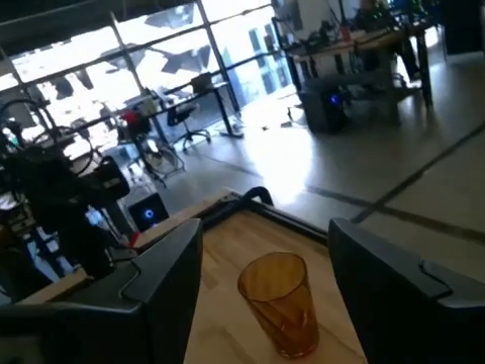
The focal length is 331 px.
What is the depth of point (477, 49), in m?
3.938
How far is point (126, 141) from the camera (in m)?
4.162
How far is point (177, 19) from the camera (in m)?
4.519
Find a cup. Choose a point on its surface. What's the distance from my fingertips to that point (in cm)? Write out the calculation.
Where the fingertips would meet: at (274, 236), depth: about 10.9 cm
Cup: at (279, 299), depth: about 37.0 cm
Forward = object depth - fingertip depth = 37.0 - 10.9 = 26.1 cm
Right of the fingertips: about 3.1 cm
Down from the fingertips: about 11.6 cm
Distance = sqrt(forward^2 + right^2 + down^2) = sqrt(26.1^2 + 3.1^2 + 11.6^2) = 28.7 cm
